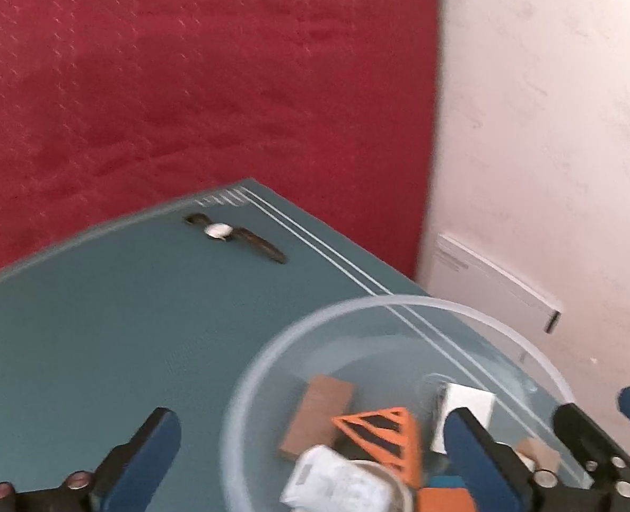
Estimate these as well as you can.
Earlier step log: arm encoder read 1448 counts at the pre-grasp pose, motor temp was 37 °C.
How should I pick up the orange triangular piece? Grip it gently by an outer edge.
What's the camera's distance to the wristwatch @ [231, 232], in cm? 37.0cm.
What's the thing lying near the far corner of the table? It's a wristwatch with a dark strap and a pale face.
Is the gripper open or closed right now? The gripper is open, with its fingers wide apart.
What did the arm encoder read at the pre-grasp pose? 1448 counts
